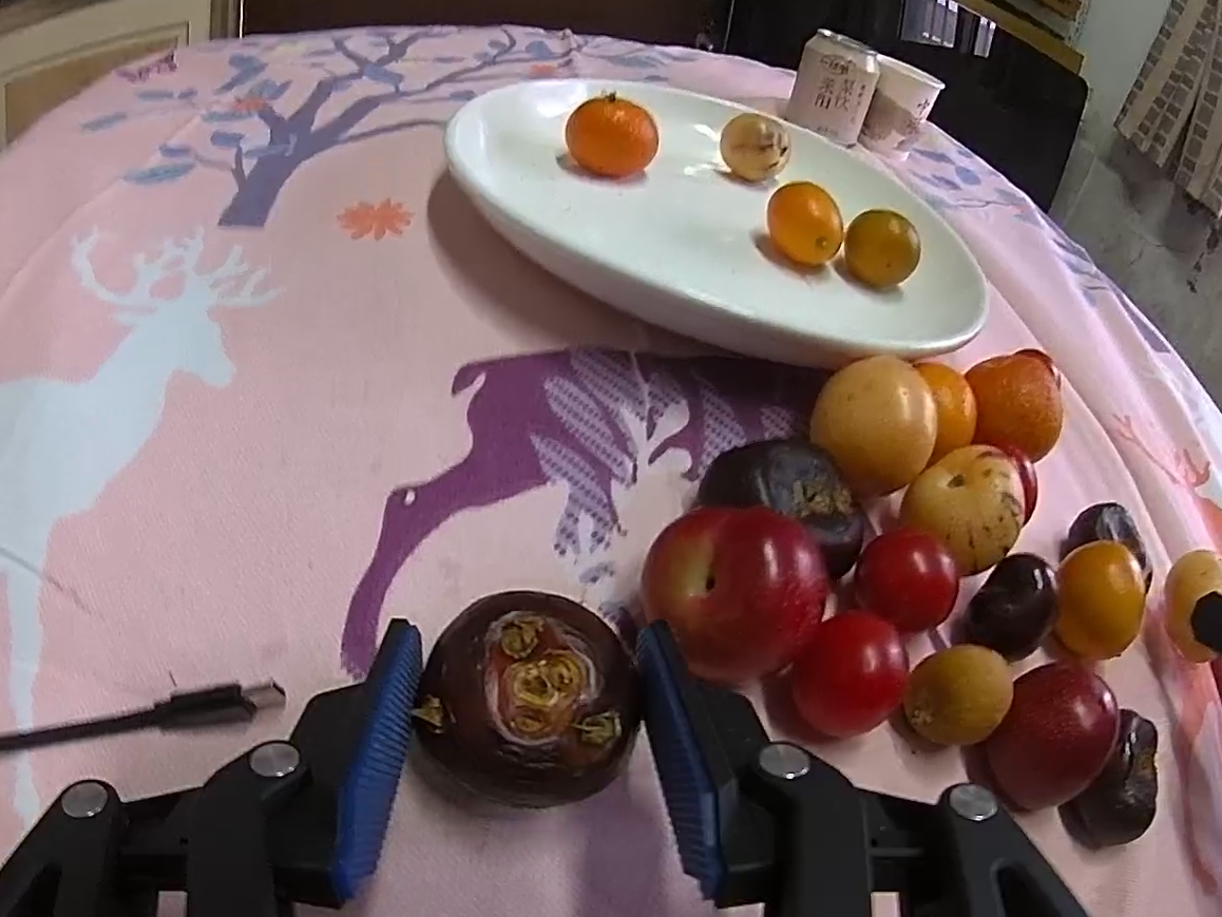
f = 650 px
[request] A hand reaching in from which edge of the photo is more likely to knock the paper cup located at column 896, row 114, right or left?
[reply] right
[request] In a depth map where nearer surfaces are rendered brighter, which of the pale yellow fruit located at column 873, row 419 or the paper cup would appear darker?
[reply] the paper cup
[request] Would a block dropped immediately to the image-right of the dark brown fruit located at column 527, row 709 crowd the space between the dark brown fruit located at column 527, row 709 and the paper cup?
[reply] yes
